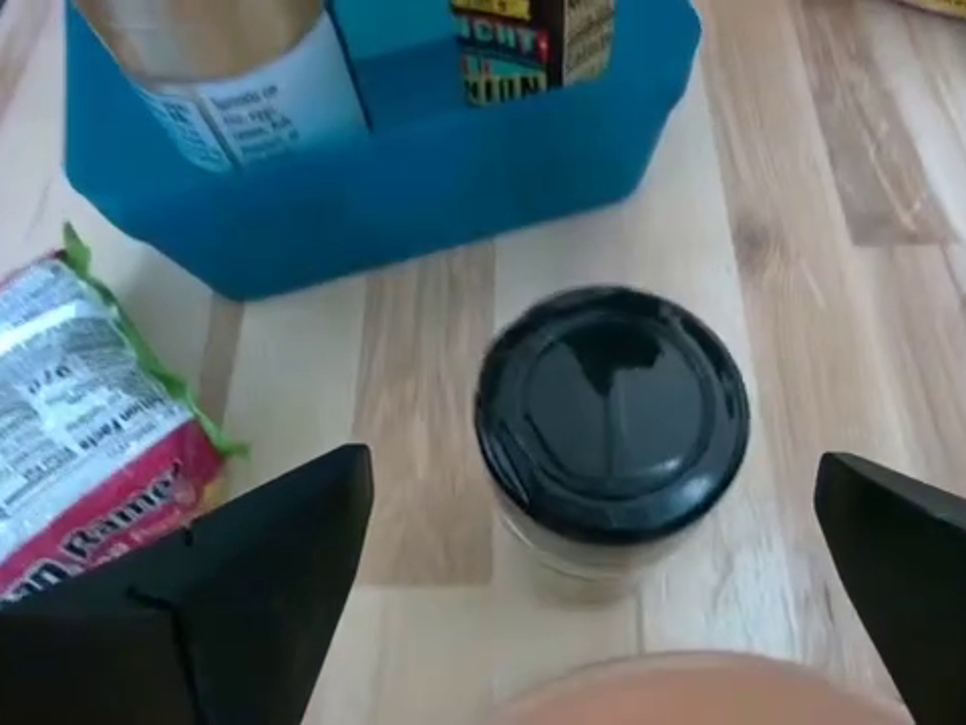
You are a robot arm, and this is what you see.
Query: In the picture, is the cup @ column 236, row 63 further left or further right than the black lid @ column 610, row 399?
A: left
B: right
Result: A
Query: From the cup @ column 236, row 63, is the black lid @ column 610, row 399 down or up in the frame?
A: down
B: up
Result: A
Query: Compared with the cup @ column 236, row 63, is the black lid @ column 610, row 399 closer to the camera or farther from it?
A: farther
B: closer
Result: B
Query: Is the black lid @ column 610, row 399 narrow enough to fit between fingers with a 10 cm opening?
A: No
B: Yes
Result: B
